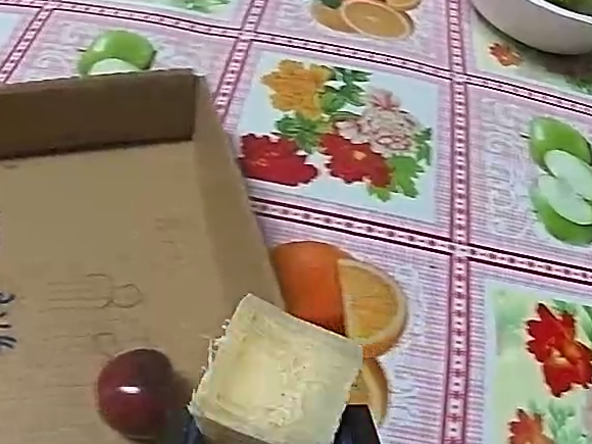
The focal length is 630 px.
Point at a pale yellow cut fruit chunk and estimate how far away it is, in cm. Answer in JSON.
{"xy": [272, 396], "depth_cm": 10.7}
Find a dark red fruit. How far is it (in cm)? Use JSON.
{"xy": [135, 392], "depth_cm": 19.2}
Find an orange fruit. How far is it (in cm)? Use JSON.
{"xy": [305, 267], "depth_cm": 25.8}
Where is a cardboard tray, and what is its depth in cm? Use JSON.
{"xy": [90, 203], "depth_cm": 26.3}
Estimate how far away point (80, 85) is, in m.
0.26
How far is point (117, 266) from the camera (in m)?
0.24
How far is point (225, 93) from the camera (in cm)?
31.6
